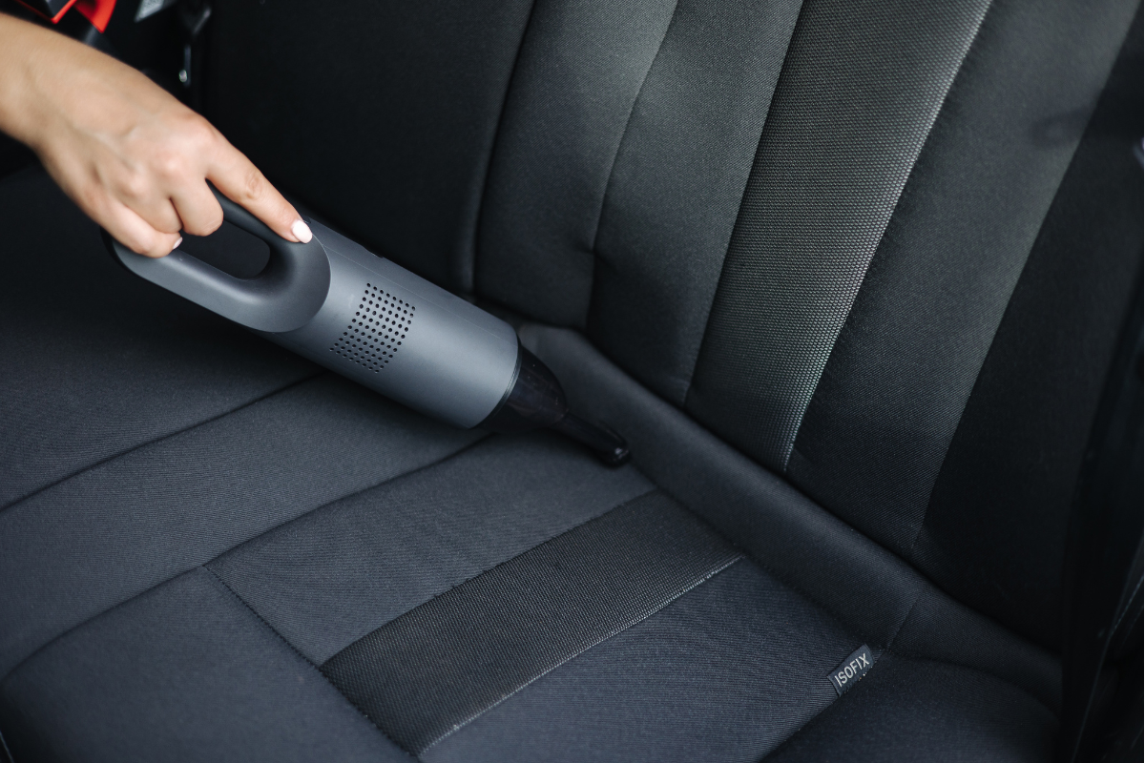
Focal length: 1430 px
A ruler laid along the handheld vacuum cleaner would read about three hundred forty millimetres.
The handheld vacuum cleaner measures seventy-three millimetres across.
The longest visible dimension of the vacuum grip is one hundred twenty-seven millimetres.
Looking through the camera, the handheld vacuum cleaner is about eight hundred fifty-four millimetres away.
